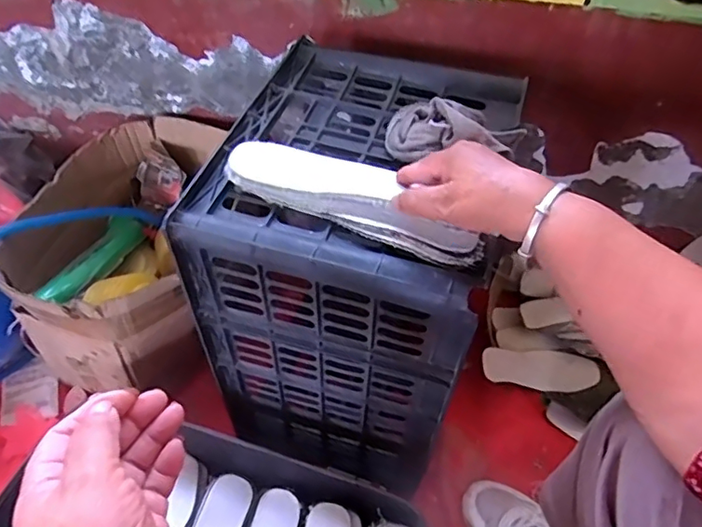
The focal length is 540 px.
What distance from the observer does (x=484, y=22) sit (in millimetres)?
707

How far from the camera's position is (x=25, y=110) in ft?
3.216

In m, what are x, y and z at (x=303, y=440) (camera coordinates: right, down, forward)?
(-0.067, 0.250, 0.765)

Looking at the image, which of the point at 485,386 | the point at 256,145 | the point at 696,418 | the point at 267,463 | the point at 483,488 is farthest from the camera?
the point at 485,386

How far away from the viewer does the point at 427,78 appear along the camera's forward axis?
618 mm

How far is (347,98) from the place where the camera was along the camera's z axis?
0.598 m

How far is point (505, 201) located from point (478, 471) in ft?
1.862

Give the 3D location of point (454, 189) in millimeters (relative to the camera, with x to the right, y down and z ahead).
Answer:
(70, -50, 367)

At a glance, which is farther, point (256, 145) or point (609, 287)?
point (256, 145)

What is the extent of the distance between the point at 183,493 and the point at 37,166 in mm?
699

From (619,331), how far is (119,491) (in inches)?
11.36

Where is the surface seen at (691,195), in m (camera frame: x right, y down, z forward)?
(0.528, -0.105, 0.843)

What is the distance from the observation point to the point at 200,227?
1.502 ft

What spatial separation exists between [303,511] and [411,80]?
0.524m

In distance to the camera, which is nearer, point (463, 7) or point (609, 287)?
point (609, 287)

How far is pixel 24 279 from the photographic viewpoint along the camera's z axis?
748 mm

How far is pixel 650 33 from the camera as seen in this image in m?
0.675

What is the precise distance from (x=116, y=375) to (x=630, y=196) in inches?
32.17

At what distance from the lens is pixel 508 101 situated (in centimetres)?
60.2

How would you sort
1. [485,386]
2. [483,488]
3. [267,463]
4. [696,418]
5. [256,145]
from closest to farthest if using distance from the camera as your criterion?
[696,418] < [256,145] < [267,463] < [483,488] < [485,386]

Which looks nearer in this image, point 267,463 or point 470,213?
point 470,213

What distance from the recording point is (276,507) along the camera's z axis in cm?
65.2

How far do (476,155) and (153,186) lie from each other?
27.58 inches
